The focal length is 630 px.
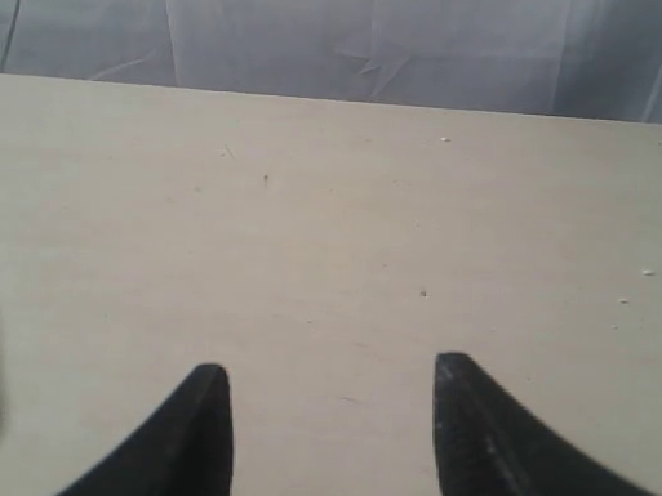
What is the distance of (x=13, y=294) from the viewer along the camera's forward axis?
394 millimetres

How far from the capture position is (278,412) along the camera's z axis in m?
0.33

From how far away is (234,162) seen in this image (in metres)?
0.55

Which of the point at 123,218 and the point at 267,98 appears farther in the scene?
the point at 267,98

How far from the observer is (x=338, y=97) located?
0.82m

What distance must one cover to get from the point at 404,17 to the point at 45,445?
61.5 centimetres

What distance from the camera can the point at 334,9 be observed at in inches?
29.75

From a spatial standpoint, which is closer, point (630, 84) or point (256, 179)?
point (256, 179)

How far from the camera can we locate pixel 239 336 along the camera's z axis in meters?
0.38

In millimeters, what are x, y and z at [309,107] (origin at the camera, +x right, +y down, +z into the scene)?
(-23, -147, 662)

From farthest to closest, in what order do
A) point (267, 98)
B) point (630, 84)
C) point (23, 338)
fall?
1. point (630, 84)
2. point (267, 98)
3. point (23, 338)

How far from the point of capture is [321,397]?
34.2 centimetres

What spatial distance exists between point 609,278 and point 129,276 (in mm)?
325

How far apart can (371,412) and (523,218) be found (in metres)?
0.24

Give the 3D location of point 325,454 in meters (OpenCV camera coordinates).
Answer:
(-0.003, 0.101, 0.313)

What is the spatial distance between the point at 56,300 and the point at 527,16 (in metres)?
0.60

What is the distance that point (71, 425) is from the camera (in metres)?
0.32

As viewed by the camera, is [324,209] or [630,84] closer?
[324,209]

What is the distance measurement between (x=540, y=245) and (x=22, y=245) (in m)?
0.37

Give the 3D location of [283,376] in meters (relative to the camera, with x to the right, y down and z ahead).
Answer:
(-0.026, 0.071, 0.352)

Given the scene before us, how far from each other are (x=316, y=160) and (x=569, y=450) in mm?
495

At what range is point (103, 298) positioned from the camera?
0.40 metres

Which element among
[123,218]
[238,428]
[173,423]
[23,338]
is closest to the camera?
[173,423]
